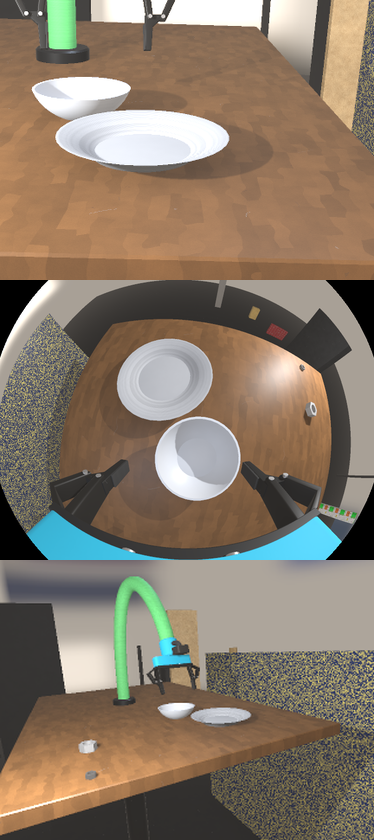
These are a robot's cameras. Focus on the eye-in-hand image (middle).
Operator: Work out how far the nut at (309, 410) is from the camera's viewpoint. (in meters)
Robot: 0.184
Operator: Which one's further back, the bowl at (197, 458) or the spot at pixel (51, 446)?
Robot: spot at pixel (51, 446)
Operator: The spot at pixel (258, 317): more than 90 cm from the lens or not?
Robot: yes
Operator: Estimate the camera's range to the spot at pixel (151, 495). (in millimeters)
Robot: 164
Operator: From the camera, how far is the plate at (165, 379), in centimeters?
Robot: 19.9
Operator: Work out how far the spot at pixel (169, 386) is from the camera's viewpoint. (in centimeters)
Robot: 19.6
